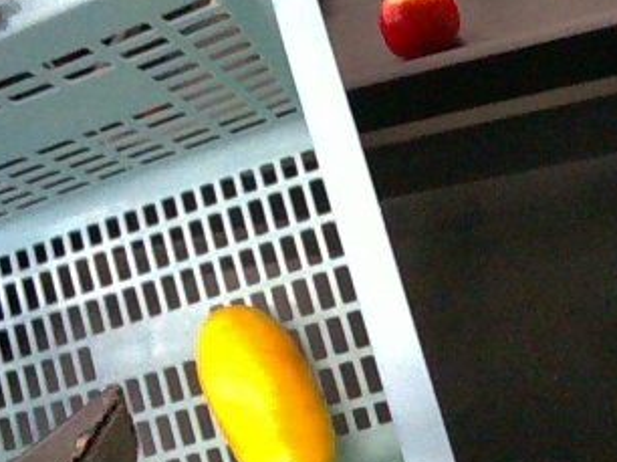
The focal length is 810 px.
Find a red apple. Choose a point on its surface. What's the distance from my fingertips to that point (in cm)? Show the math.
Where the fingertips would meet: at (441, 405), depth ≈ 10.0 cm
Red apple: at (418, 15), depth ≈ 91.8 cm
Ahead = object depth − fingertip depth = 91.8 − 10.0 = 81.8 cm
Right of the fingertips ≈ 3.8 cm
Down from the fingertips ≈ -26.3 cm
Straight-line distance = √(ahead² + right² + down²) = √(81.8² + 3.8² + (-26.3)²) = 86.0 cm
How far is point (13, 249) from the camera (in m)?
0.54
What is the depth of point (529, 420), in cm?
57.1
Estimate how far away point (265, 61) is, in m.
0.40
